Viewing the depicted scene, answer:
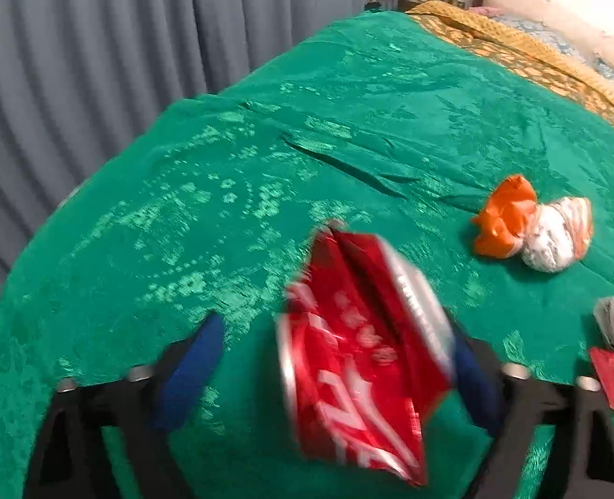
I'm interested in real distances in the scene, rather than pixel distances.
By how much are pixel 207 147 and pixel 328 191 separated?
0.109 meters

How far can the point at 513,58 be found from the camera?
44.8 centimetres

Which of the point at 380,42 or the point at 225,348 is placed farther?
the point at 380,42

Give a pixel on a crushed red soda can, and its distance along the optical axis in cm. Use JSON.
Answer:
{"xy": [357, 346], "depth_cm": 8.4}

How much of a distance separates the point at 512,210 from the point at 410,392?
0.119 metres

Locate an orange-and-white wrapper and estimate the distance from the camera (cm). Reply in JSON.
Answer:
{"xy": [534, 230], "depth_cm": 12.5}

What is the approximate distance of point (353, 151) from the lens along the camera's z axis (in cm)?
19.9

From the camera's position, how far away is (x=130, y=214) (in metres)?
0.178

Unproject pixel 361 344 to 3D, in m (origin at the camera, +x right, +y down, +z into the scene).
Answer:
(0.016, 0.030, 0.085)

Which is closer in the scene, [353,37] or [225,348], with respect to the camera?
[225,348]

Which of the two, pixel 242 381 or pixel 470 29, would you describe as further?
pixel 470 29

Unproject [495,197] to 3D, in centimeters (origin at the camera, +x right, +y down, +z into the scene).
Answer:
(10.4, -2.8, 13.3)

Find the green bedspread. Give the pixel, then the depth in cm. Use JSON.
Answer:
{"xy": [330, 125], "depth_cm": 21.9}

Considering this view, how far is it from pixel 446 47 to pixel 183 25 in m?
0.958

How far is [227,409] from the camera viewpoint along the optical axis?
0.109 meters

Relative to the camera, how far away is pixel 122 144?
884 mm

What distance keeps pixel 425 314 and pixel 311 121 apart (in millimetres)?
191

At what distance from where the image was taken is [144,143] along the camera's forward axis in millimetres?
226

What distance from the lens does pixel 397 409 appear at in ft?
0.230

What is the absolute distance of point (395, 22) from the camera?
0.377m
